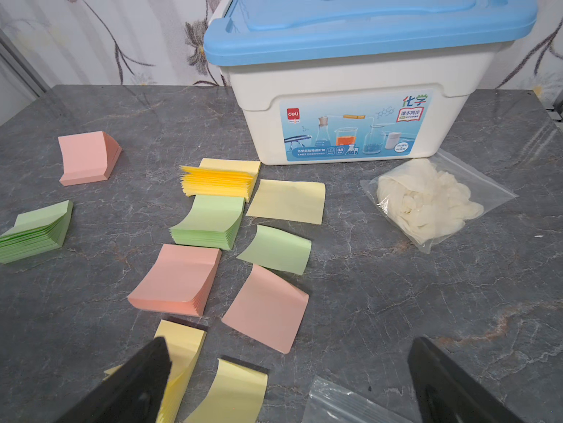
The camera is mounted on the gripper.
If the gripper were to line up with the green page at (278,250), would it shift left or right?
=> Left, as far as I can tell.
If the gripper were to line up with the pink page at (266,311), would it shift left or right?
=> Left, as far as I can tell.
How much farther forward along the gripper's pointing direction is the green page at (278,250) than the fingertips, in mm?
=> The green page at (278,250): 196 millimeters.
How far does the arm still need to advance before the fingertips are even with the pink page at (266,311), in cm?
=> 13.4 centimeters in the pointing direction.
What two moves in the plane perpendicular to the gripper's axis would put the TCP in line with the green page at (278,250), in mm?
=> Shift 14 millimeters to the left and 92 millimeters down.
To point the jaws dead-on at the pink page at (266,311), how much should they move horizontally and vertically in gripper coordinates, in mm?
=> The alignment correction needed for the pink page at (266,311) in the gripper's frame is 26 millimeters to the left and 125 millimeters down.
